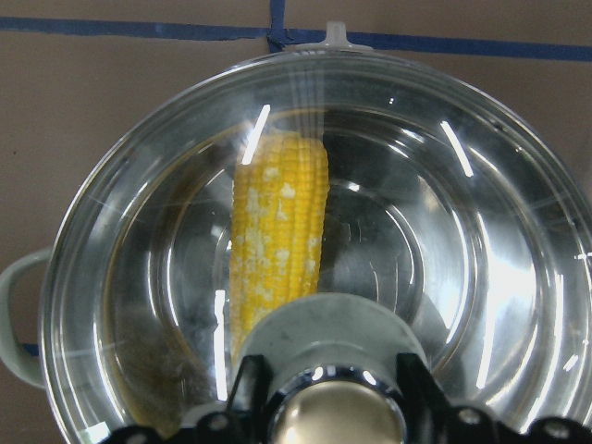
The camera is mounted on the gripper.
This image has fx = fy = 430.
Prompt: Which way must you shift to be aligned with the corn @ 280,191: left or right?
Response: left

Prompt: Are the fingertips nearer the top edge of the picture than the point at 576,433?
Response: yes

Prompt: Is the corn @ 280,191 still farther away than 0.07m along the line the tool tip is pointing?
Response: no

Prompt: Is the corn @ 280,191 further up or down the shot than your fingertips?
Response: up

